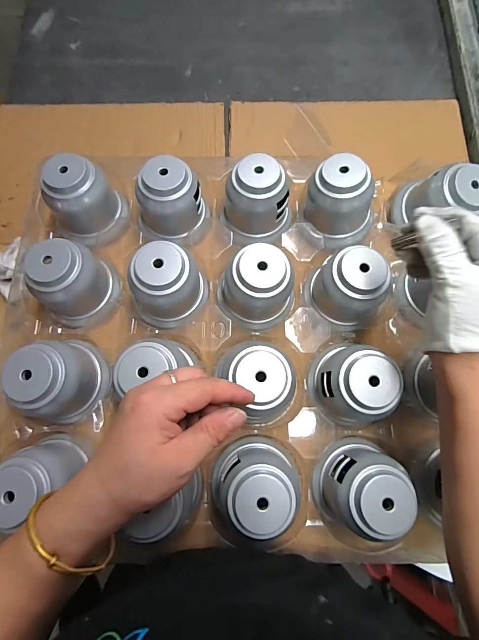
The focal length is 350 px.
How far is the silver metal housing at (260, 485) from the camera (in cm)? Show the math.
Edge pixels: (260, 436), (260, 548)
Real span ≈ 10.8 cm
Apparent span = 548 − 436 = 112 px
Depth = focal length × real span ÷ apparent span = 350 × 10.8 ÷ 112 = 33.8 cm
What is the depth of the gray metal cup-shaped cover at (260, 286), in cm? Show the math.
Edge pixels: (255, 243), (255, 329)
Real span ≈ 9.4 cm
Apparent span = 329 − 243 = 86 px
Depth = focal length × real span ÷ apparent span = 350 × 9.4 ÷ 86 = 38.3 cm
